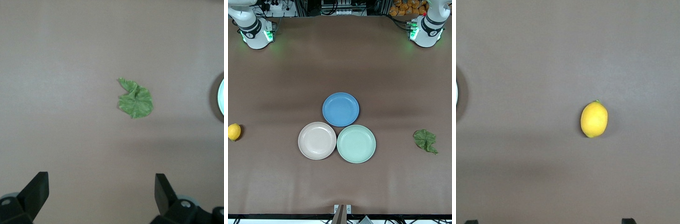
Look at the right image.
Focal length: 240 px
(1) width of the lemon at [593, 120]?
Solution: 7.7 cm
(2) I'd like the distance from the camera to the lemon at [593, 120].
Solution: 56.8 cm
